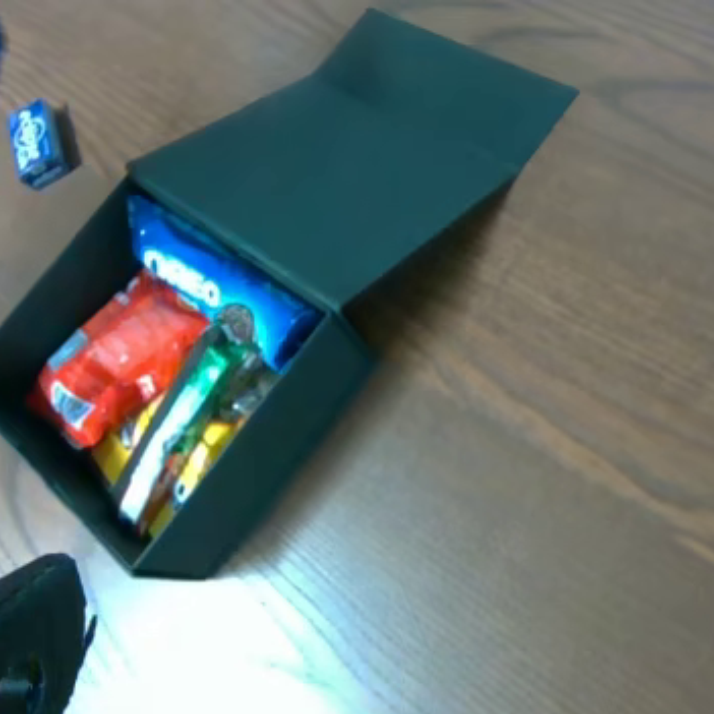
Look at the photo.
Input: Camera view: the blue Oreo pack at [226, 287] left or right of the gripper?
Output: left
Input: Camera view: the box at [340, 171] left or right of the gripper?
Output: left
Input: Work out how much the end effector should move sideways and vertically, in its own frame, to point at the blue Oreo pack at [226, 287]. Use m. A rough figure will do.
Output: left: 0.10 m and down: 0.05 m
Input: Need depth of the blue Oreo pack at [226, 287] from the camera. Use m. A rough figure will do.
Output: roughly 0.40 m
